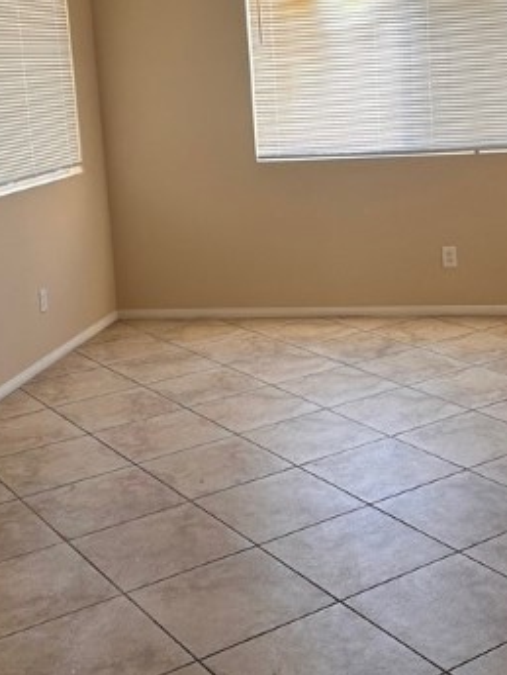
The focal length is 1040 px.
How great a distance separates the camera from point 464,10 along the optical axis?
5194 mm

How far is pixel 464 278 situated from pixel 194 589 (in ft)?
10.1

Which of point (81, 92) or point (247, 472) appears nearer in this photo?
point (247, 472)

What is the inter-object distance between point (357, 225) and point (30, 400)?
1.99 metres

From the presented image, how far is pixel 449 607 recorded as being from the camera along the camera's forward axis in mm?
2805

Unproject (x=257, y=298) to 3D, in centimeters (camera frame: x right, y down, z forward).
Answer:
(3, -23, 594)

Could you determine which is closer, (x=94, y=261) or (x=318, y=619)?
(x=318, y=619)

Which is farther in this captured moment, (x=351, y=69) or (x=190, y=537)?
(x=351, y=69)

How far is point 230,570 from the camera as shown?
3.11m

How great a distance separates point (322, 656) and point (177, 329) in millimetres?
3376

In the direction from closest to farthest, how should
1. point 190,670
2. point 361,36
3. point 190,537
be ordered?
point 190,670, point 190,537, point 361,36

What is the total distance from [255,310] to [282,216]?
0.58m

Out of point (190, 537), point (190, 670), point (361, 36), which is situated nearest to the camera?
point (190, 670)

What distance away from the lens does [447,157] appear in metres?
5.44

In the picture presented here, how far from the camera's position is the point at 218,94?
564cm

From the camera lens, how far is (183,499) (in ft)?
11.9

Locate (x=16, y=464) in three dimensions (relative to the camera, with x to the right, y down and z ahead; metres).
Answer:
(-0.88, 0.46, 4.07)

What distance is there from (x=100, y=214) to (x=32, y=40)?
1139mm

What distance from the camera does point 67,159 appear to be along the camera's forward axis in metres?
5.51

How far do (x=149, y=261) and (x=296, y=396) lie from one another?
179 centimetres

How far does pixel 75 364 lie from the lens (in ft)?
17.4

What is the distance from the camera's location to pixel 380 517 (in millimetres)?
3364

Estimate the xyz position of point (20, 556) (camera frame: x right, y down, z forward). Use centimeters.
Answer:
(-70, 65, 333)
